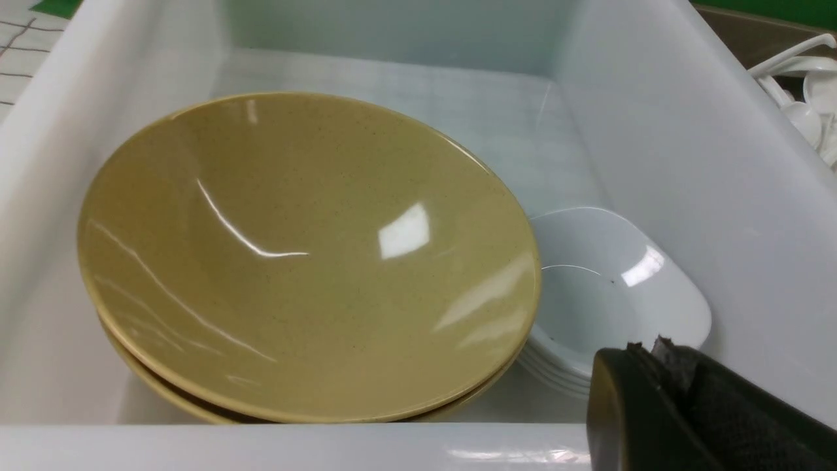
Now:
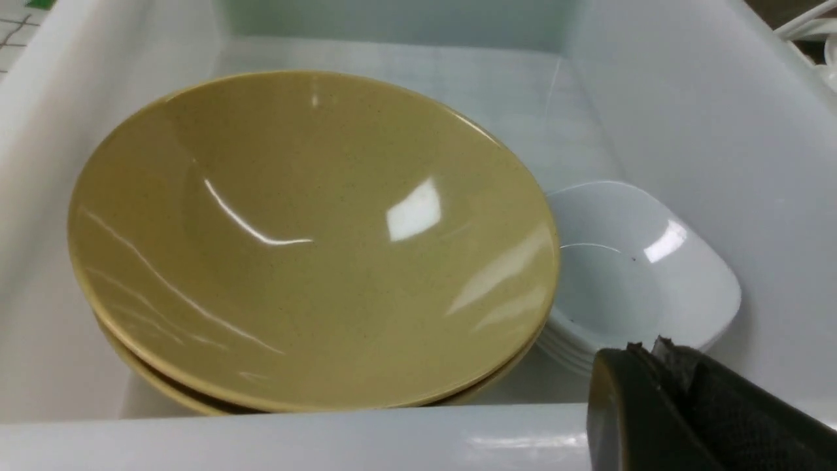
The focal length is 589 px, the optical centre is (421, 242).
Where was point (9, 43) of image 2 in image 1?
[12, 46]
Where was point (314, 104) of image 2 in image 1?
[312, 125]
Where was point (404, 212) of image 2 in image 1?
[395, 231]
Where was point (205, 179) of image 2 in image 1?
[206, 193]
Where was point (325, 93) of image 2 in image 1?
[323, 115]
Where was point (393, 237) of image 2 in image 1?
[385, 254]
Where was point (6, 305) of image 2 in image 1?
[16, 312]
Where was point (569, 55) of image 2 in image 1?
[559, 79]
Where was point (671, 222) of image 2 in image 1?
[649, 248]
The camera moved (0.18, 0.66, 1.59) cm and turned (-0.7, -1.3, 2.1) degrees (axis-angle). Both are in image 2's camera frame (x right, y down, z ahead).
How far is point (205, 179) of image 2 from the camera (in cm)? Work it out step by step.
Same point in image 1: (206, 193)
Lens distortion: small
Without the rotation = (206, 193) rotated by (0.7, 1.3, -2.1) degrees = (219, 194)
Disparity in y = 194 − 179 = 15 px
Pixels from centre = 194 − 242 = -48 px
Depth = (focal length × move down − pixels from centre × move ahead) ÷ disparity = (589 × 0.66 − (-48) × 1.59) ÷ 15 = (388.74 − (-76.32)) ÷ 15 = 465.06 ÷ 15 = 31.0 cm
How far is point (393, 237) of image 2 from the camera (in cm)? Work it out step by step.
Same point in image 1: (385, 254)
Lens distortion: small
Without the rotation = (385, 254) rotated by (0.7, 1.3, -2.1) degrees = (399, 248)
Disparity in y = 248 − 237 = 11 px
Pixels from centre = 248 − 242 = 6 px
Depth = (focal length × move down − pixels from centre × move ahead) ÷ disparity = (589 × 0.66 − 6 × 1.59) ÷ 11 = (388.74 − 9.54) ÷ 11 = 379.2 ÷ 11 = 34.5 cm
